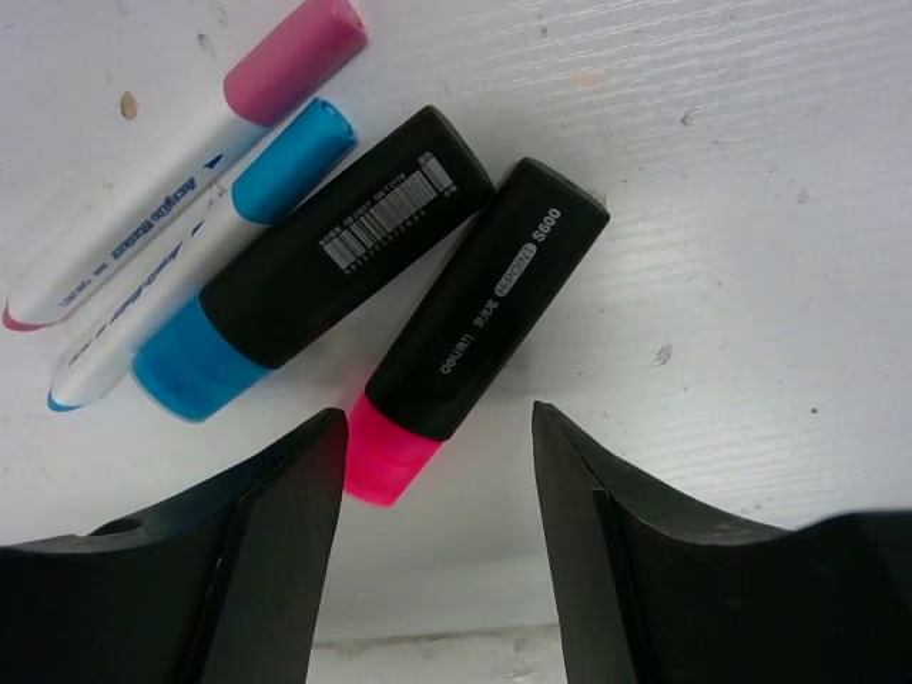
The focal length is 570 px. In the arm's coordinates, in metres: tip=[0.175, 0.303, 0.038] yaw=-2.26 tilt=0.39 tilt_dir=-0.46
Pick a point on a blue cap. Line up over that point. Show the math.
Blue cap: pixel (188, 369)
Spot straight below the gripper: (439, 418)
Error right in the image: about -0.065 m
Error up in the image: about 0.014 m
Image right, in the arm's axes = (cos(yaw), sin(yaw)) = (cos(-2.26), sin(-2.26)) = (-0.636, -0.772)
Image up, in the arm's axes = (-sin(yaw), cos(yaw)) = (0.772, -0.636)
Move = error right * image right + error up * image up = -0.065 * (-0.636, -0.772) + 0.014 * (0.772, -0.636) = (0.052, 0.041) m
Goal = tip + move = (0.175, 0.303) + (0.052, 0.041) = (0.227, 0.344) m
Distance to move = sqrt(0.052^2 + 0.041^2) = 0.066 m
Lined up before the move (within 0.02 m)? 0.066 >= 0.02, so no
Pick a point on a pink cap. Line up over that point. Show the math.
Pink cap: pixel (321, 34)
Spot straight below the gripper: (439, 418)
Error right in the image: about -0.021 m
Error up in the image: about 0.090 m
Image right, in the arm's axes = (cos(yaw), sin(yaw)) = (cos(-2.26), sin(-2.26)) = (-0.636, -0.772)
Image up, in the arm's axes = (-sin(yaw), cos(yaw)) = (0.772, -0.636)
Move = error right * image right + error up * image up = -0.021 * (-0.636, -0.772) + 0.090 * (0.772, -0.636) = (0.083, -0.041) m
Goal = tip + move = (0.175, 0.303) + (0.083, -0.041) = (0.258, 0.262) m
Distance to move = sqrt(0.083^2 + (-0.041)^2) = 0.093 m
Lined up before the move (within 0.02 m)? 0.093 >= 0.02, so no
